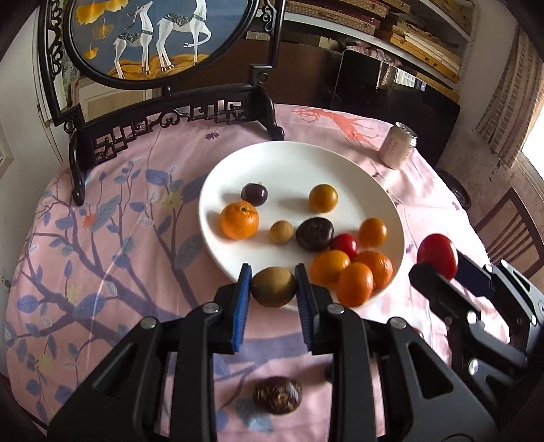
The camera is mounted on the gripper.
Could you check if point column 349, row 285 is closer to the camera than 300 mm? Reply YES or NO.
YES
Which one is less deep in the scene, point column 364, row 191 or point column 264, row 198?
point column 264, row 198
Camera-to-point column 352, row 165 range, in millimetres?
305 mm
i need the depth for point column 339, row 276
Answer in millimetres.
161 mm
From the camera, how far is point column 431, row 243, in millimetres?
95 mm
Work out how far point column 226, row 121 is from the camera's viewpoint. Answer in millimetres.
368 mm
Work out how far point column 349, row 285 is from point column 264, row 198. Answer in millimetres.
139 mm
